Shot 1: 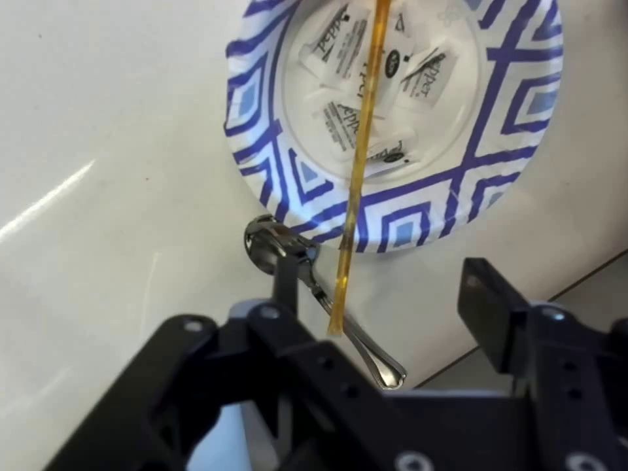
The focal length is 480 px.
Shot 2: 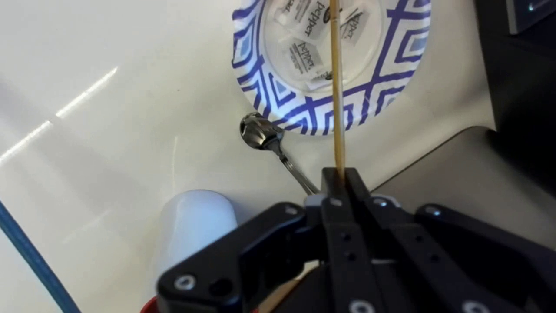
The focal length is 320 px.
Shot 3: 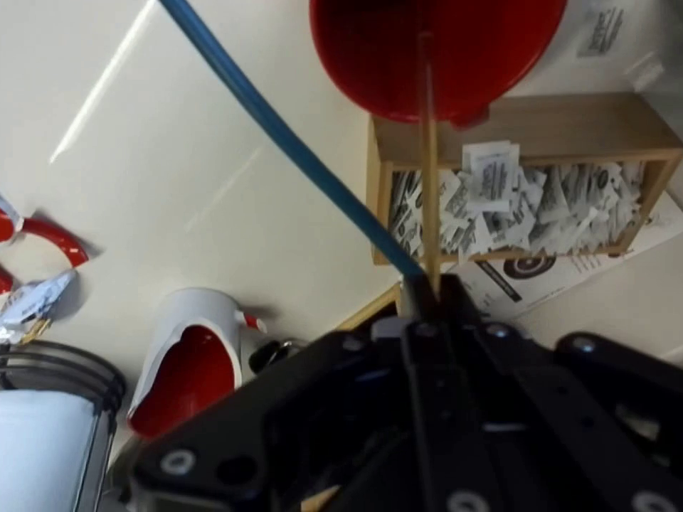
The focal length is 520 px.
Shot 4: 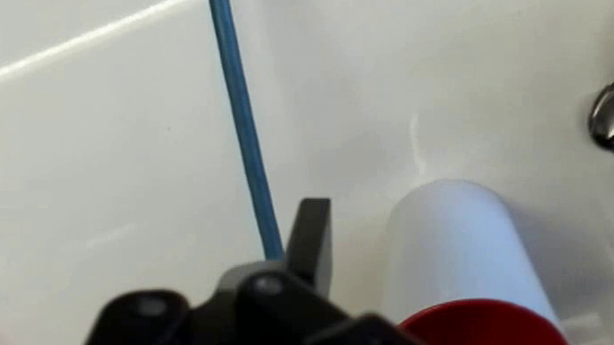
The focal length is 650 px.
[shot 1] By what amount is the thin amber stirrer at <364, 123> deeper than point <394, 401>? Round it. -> 0.15 m
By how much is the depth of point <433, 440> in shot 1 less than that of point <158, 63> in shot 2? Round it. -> 0.17 m
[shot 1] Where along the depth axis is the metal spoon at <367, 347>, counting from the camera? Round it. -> 0.31 m
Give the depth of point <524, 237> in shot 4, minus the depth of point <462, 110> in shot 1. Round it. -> 0.13 m
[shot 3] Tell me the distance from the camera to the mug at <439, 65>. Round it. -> 0.23 m
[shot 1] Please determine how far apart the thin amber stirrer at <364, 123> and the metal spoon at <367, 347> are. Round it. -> 0.15 m
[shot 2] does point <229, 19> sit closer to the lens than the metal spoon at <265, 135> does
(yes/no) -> yes
